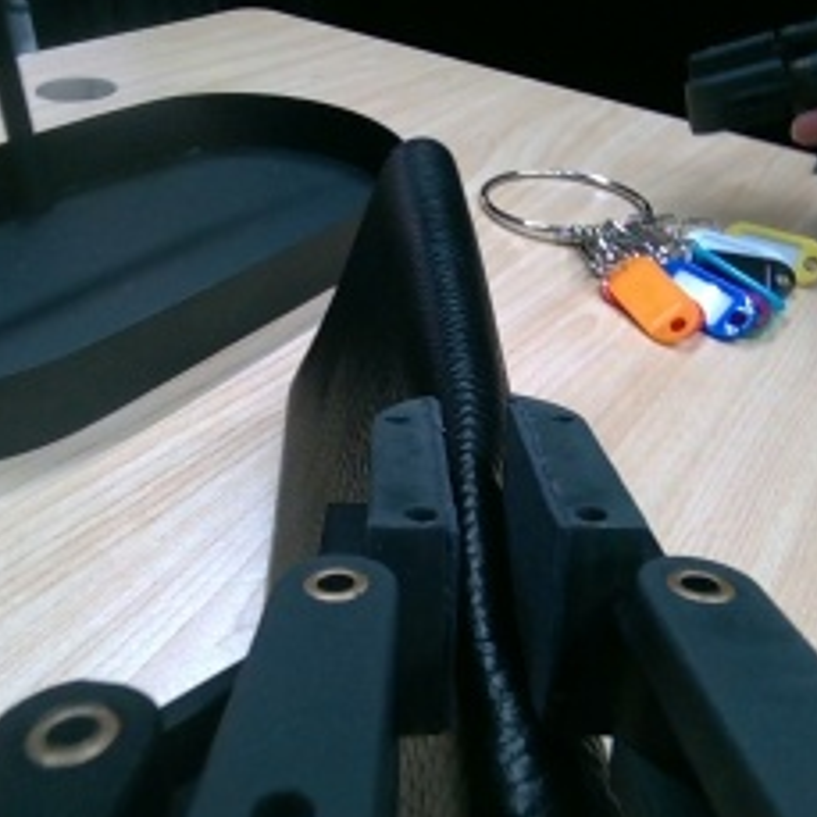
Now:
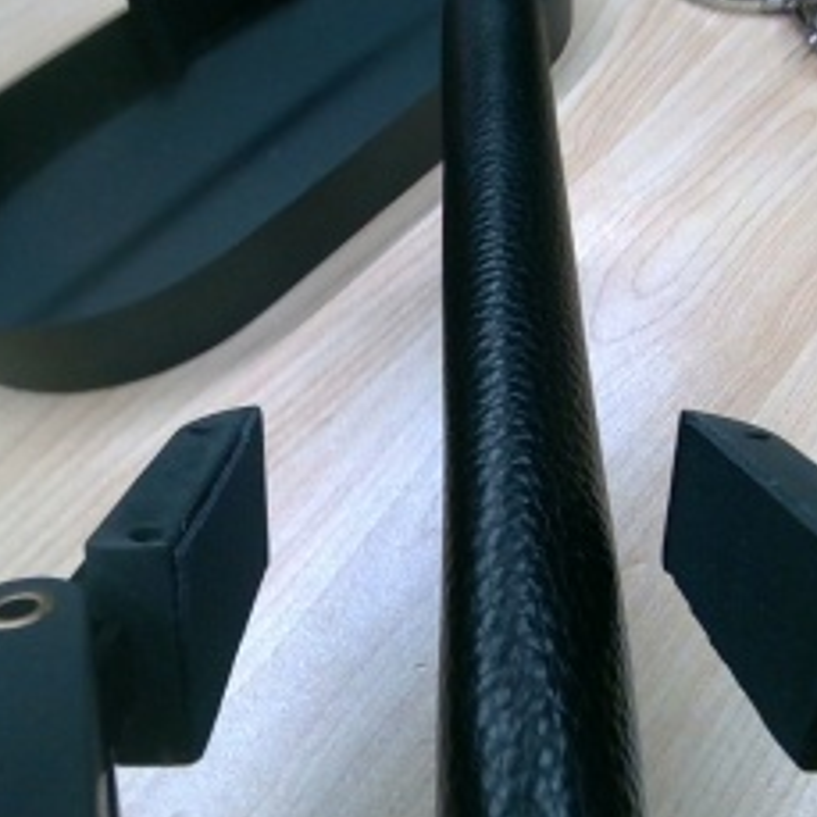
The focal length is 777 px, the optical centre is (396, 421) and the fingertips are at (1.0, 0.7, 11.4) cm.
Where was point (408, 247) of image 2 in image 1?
[248, 379]
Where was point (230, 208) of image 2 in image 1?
[78, 326]
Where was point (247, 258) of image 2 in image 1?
[93, 363]
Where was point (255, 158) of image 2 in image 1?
[108, 289]
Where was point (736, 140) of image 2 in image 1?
[533, 330]
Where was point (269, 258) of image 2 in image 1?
[114, 367]
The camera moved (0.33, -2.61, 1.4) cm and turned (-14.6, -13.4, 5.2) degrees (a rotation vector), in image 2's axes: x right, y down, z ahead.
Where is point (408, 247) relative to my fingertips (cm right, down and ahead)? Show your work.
Same point in image 1: (248, 379)
Lens distortion: small
Corrected for the turn = (248, 379) rotated by (14.6, 13.4, -5.2) degrees = (417, 181)
Disparity in y = 181 - 247 = -66 px
Pixels from centre = 181 - 421 = -240 px
Depth = (focal length * move down - pixels from centre * move ahead) / disparity = (777 * (-2.61) - (-240) * 1.4) / (-66) = (-2027.97 - (-336)) / (-66) = -1691.97 / (-66) = 25.6 cm
Right of the camera = (x - centre x) * depth / focal length = (408 - 396) * 25.6 / 777 = 0.4 cm
Down from the camera = (y - centre y) * depth / focal length = (247 - 421) * 25.6 / 777 = -5.7 cm
From the fingertips = (right, down, depth) - fingertips = (0.4, -5.7, 25.6) - (1.0, 0.7, 11.4) = (-0.6, -6.4, 14.2) cm
Would closing now pinch that exact spot? no
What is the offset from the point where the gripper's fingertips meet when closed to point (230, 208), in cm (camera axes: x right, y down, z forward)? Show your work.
Same point in image 1: (78, 326)
Lens distortion: small
Corrected for the turn = (78, 326) rotated by (14.6, 13.4, -5.2) degrees = (247, 149)
Disparity in y = 149 - 208 = -59 px
Pixels from centre = 149 - 421 = -272 px
Depth = (focal length * move down - pixels from centre * move ahead) / disparity = (777 * (-2.61) - (-272) * 1.4) / (-59) = (-2027.97 - (-380.8)) / (-59) = -1647.17 / (-59) = 27.9 cm
Right of the camera = (x - centre x) * depth / focal length = (230 - 396) * 27.9 / 777 = -6.0 cm
Down from the camera = (y - centre y) * depth / focal length = (208 - 421) * 27.9 / 777 = -7.6 cm
From the fingertips = (right, down, depth) - fingertips = (-6.0, -7.6, 27.9) - (1.0, 0.7, 11.4) = (-7.0, -8.3, 16.5) cm
Would closing now pinch that exact spot? no
